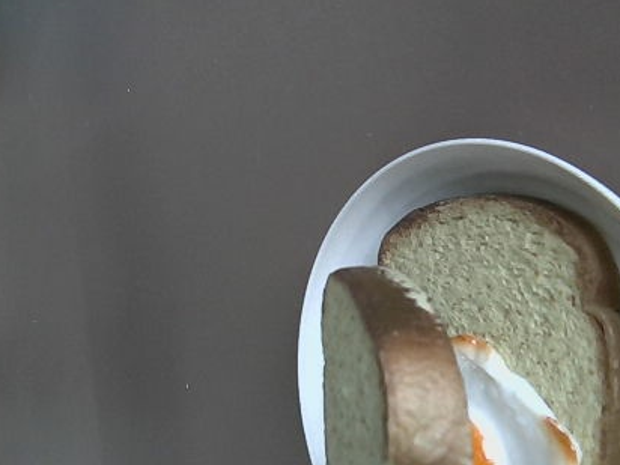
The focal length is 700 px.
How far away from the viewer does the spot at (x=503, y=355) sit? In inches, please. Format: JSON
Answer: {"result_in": 9.4}
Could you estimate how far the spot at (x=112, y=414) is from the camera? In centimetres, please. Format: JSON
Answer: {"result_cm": 61.4}
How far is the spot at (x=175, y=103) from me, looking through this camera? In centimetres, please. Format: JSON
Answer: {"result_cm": 49.0}
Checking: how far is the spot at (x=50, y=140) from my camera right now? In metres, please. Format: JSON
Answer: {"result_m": 0.722}
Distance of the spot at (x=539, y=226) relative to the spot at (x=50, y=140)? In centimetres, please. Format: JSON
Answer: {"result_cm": 60.6}
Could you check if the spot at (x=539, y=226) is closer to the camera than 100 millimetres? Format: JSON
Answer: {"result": false}
